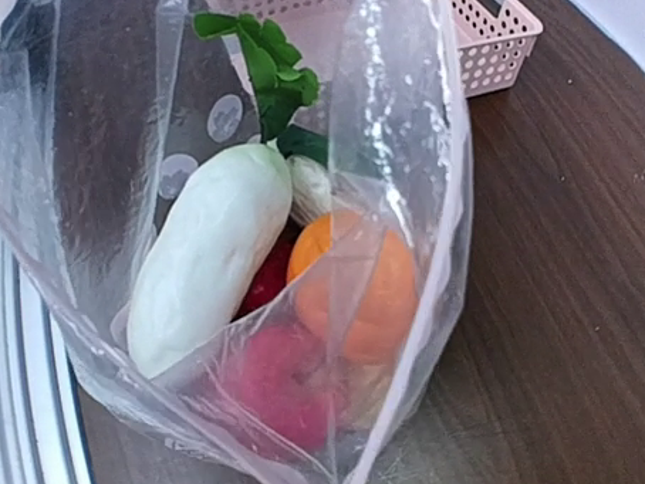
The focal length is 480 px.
Let me know the depth of point column 496, row 242. Answer: 38.4 cm or so.
From the camera, how far is point column 574, row 139? Answer: 44.1 cm.
Does point column 2, row 330 lie beyond 20 cm of the camera? Answer: yes
I'd like the distance from the camera to point column 495, row 274. Answer: 37.0 cm from the camera.
what is distance of the food at column 206, row 261 to the camera Answer: Its depth is about 20.4 cm.
